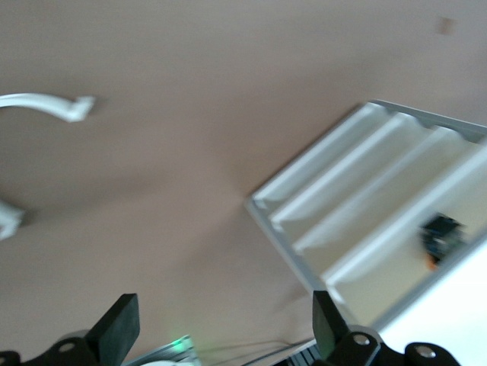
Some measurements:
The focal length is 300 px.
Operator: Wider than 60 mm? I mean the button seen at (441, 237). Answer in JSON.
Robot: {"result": false}
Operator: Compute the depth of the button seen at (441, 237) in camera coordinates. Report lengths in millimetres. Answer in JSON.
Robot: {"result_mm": 309}
